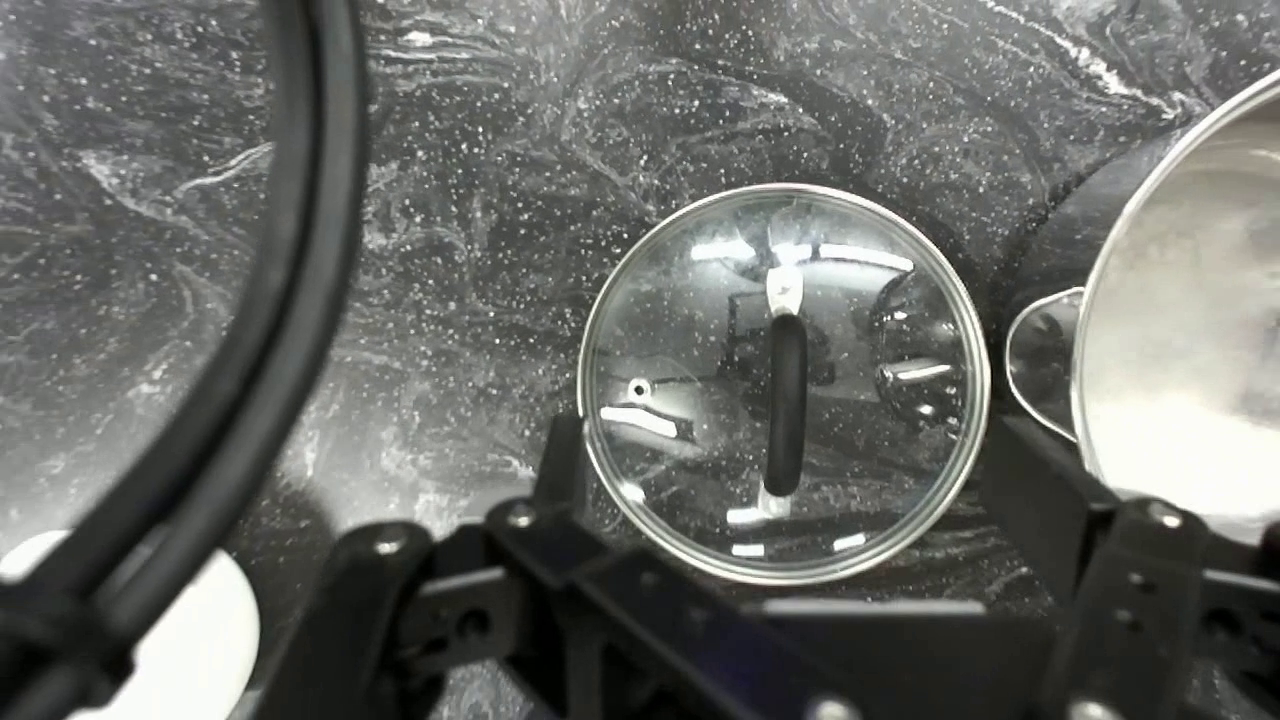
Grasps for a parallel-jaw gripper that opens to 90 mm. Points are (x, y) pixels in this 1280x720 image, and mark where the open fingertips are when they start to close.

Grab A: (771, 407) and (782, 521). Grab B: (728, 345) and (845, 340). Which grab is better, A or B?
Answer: B

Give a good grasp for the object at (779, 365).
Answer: [[739, 392], [828, 397]]

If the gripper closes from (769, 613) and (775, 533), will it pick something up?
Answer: Yes

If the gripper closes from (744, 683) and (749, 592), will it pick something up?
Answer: No

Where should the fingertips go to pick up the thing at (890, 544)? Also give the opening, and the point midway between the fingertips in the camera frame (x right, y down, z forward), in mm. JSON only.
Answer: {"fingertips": [[777, 546], [778, 600]], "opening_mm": 25, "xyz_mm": [58, 93, 322]}

